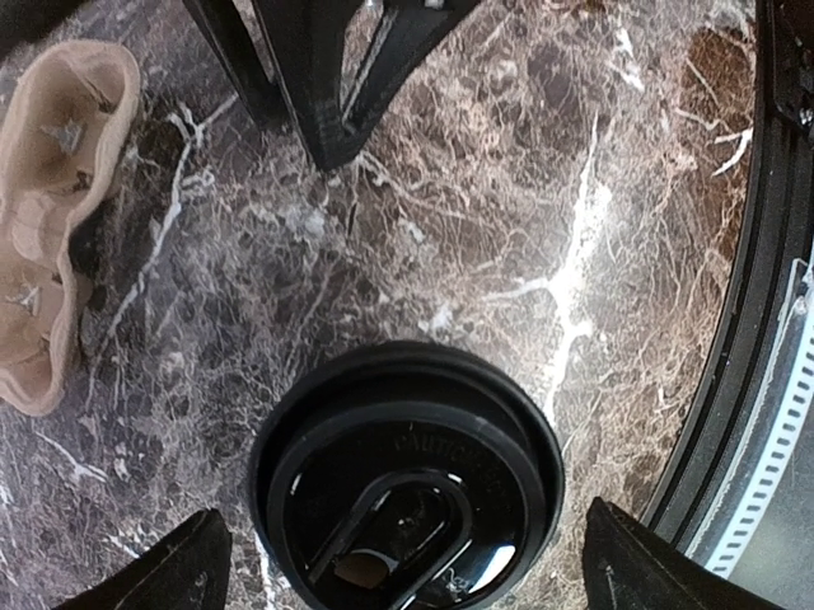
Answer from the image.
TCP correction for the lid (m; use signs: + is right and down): [+0.00, -0.01]
